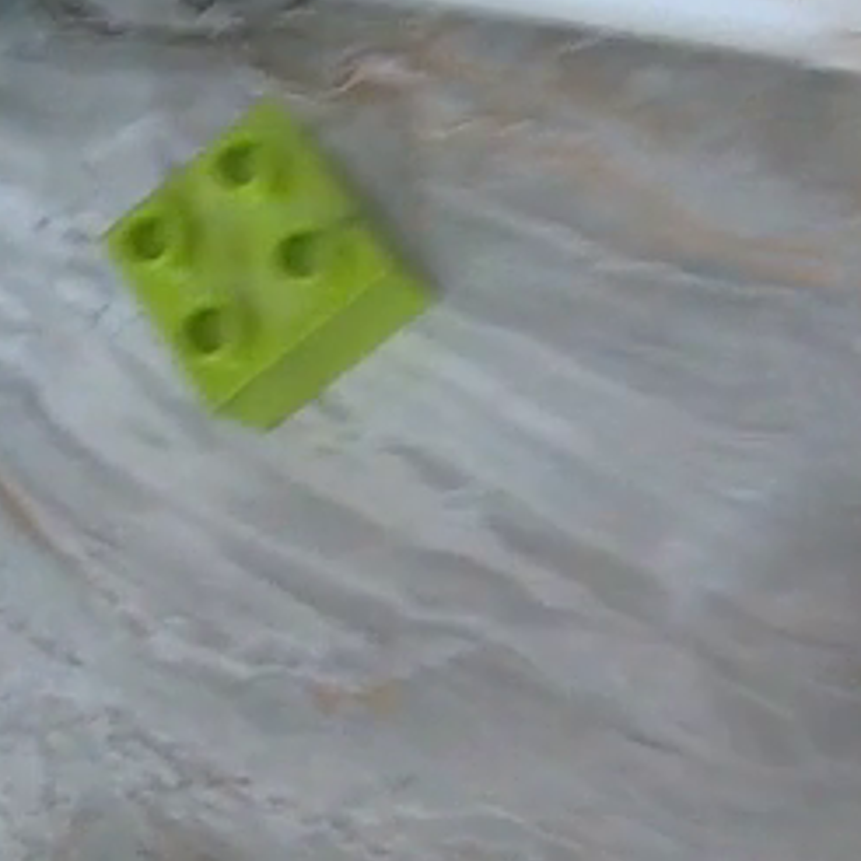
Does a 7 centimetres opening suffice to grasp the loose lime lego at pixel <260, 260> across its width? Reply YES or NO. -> YES
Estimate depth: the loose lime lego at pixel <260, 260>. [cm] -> 18.1
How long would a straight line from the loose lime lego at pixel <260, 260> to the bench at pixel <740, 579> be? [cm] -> 7.5
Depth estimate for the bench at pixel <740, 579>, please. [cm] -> 17.6
